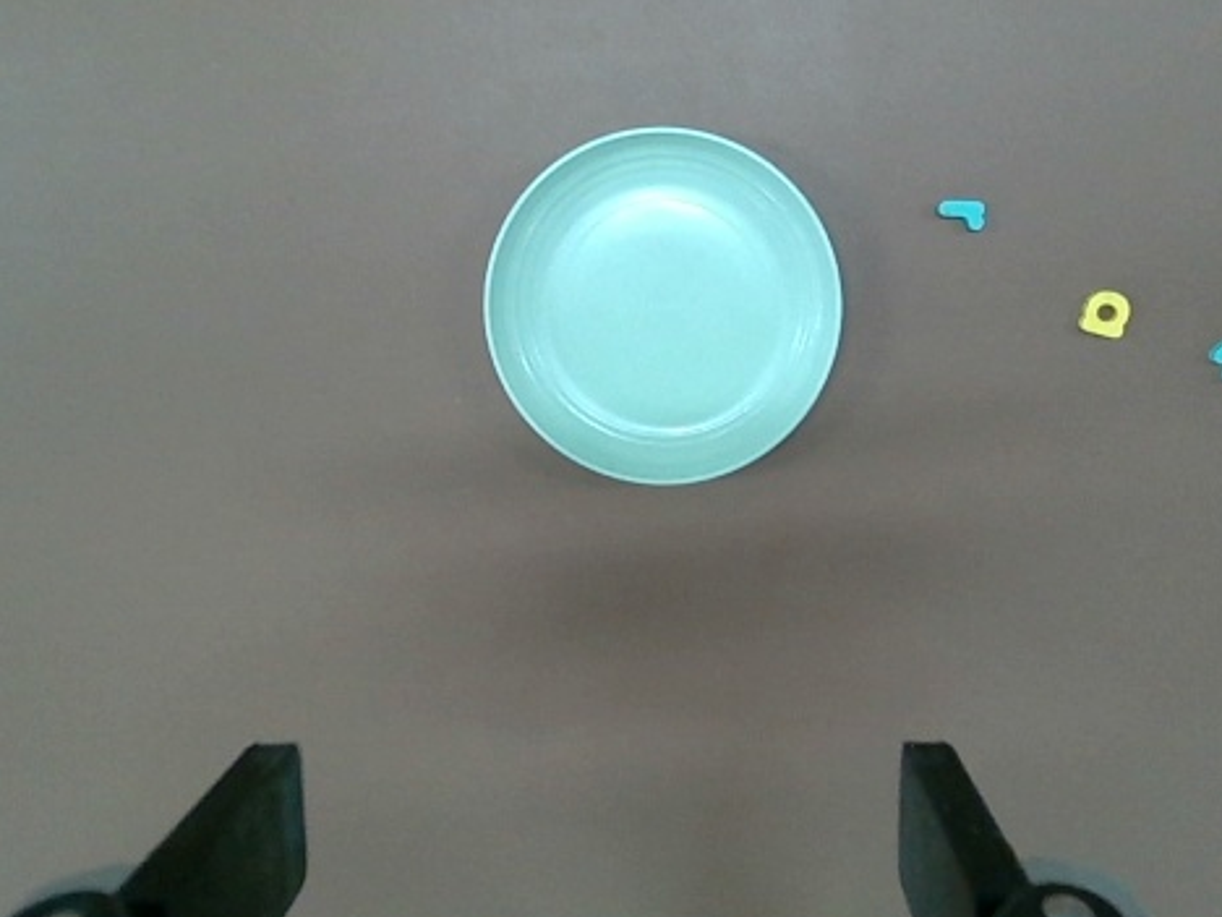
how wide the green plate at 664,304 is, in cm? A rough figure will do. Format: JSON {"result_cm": 20}
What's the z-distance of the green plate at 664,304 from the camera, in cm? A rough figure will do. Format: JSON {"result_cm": 58}
